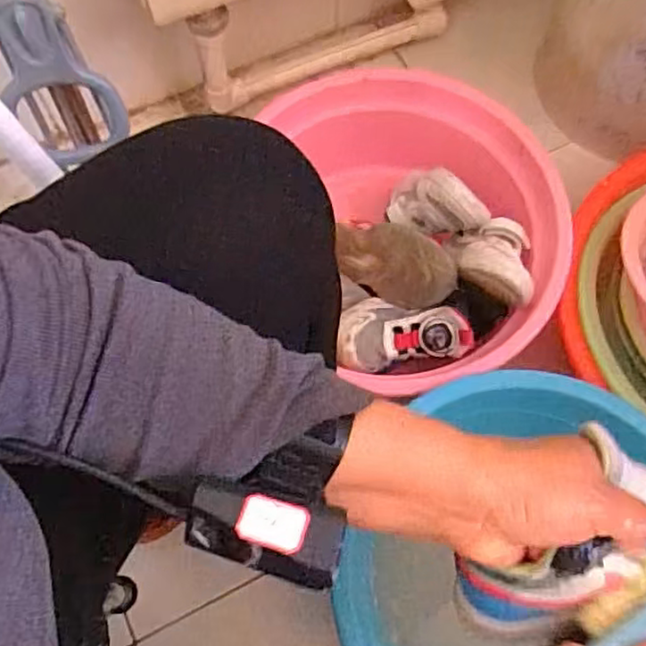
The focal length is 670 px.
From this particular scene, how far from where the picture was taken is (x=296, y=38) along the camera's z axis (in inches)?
36.79

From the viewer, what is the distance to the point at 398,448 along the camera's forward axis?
0.315 meters

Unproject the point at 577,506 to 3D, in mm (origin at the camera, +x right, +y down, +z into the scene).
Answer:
(122, 88, 318)

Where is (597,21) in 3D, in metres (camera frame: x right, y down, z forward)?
(0.300, -0.330, 0.729)

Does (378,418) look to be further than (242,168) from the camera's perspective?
No

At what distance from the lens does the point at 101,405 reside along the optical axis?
288mm

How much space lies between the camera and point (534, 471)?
321mm

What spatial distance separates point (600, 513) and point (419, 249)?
38.9 cm

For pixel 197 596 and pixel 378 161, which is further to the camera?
pixel 378 161

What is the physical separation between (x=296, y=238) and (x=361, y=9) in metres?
0.678

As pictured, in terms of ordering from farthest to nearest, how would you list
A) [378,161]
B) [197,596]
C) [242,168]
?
1. [378,161]
2. [197,596]
3. [242,168]

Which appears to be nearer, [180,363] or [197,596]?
[180,363]

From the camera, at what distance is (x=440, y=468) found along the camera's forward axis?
0.316 m

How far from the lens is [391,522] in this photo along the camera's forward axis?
331 millimetres

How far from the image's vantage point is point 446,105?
0.756 metres

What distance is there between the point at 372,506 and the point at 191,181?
0.697 ft

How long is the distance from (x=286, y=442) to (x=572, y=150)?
28.44 inches

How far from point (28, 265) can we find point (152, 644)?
0.541 metres

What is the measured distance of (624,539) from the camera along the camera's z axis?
1.077 ft

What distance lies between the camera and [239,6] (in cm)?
80.8

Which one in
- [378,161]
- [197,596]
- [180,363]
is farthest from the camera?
[378,161]

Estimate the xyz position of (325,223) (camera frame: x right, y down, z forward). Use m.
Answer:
(0.002, -0.061, 0.408)

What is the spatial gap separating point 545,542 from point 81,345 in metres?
0.233
